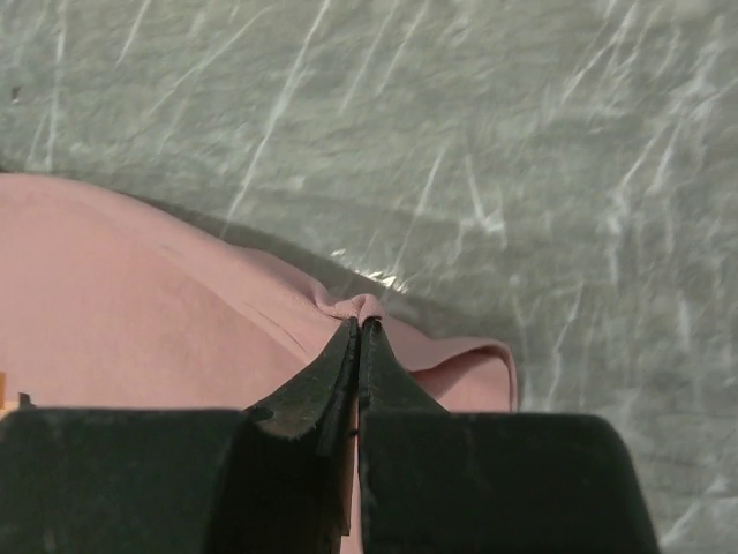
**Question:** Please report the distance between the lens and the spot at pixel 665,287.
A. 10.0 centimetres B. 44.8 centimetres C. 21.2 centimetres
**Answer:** C. 21.2 centimetres

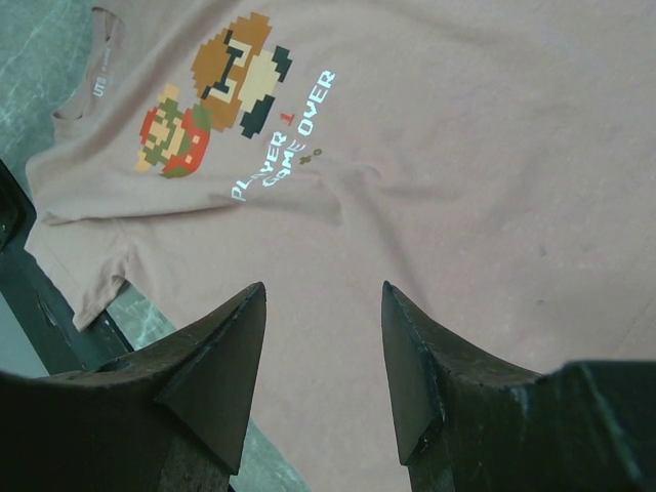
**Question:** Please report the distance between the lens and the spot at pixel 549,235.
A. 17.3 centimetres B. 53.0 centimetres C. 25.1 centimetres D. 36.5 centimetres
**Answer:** C. 25.1 centimetres

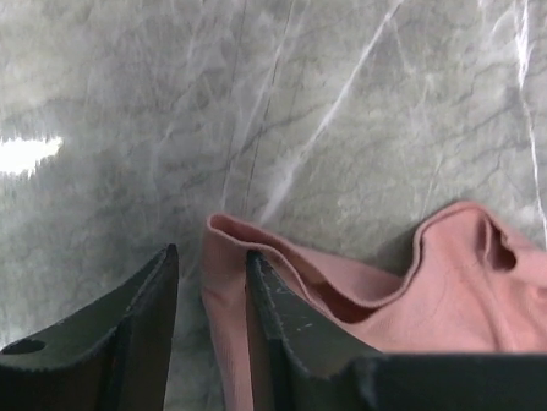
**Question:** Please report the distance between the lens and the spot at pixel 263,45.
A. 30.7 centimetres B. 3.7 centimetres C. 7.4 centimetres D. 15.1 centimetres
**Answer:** D. 15.1 centimetres

